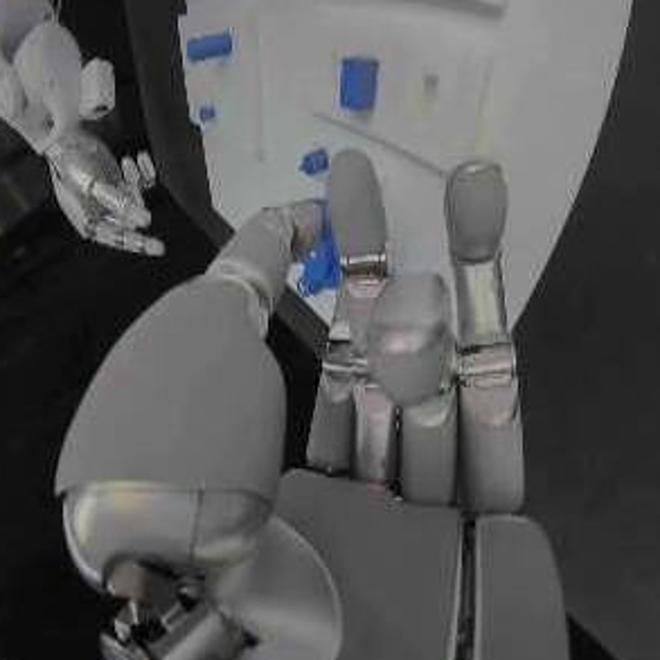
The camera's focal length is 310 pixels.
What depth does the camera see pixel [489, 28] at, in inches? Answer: 3.9 in
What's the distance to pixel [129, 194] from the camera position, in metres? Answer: 0.279 m
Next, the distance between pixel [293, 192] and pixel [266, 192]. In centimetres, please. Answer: 4.4 cm
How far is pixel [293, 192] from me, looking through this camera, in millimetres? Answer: 245 mm
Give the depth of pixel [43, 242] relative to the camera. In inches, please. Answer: 24.2 in
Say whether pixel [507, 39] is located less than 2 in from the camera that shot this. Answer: no
